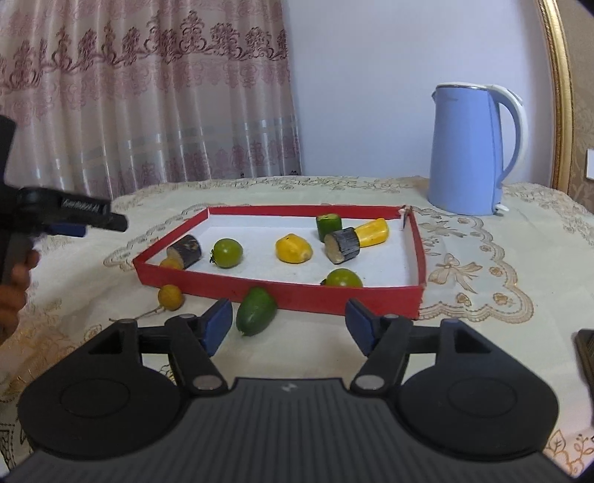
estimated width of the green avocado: 3 cm.
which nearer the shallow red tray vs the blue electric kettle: The shallow red tray.
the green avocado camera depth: 22 cm.
